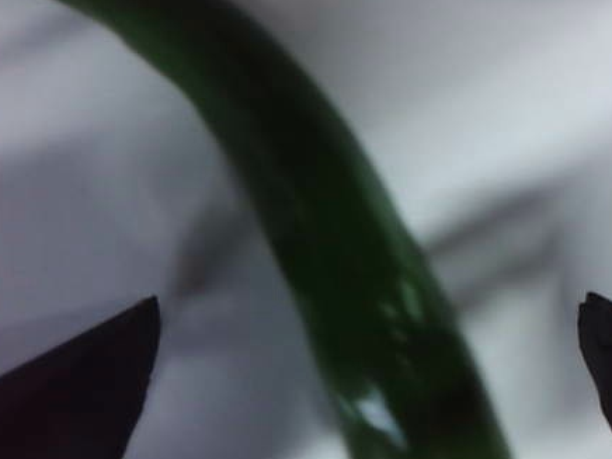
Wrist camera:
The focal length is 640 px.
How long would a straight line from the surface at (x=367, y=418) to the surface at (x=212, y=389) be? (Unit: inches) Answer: 1.7 inches
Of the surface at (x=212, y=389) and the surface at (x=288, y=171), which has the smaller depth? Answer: The surface at (x=288, y=171)
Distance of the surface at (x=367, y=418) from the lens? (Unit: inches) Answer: 4.9 inches
